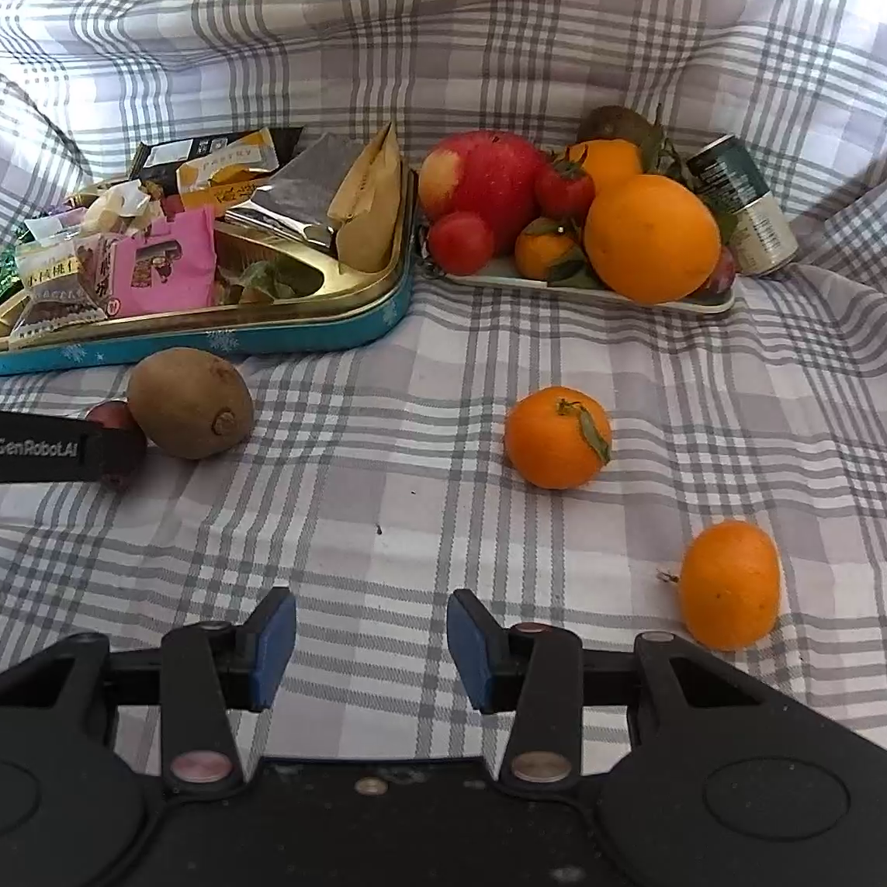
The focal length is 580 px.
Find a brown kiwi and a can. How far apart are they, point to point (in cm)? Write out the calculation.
Brown kiwi: at (189, 400), depth ~ 23.7 cm
Can: at (754, 225), depth ~ 30.2 cm
Gap in the image plane ~ 35.7 cm
Depth gap = 30.2 - 23.7 = 6.5 cm
Straight-line distance = sqrt(gap in the image plane**2 + depth gap**2) = sqrt(35.7**2 + 6.5**2) = 36.3 cm
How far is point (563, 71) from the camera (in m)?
0.318
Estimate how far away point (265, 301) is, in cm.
28.1
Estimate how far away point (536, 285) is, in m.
0.294
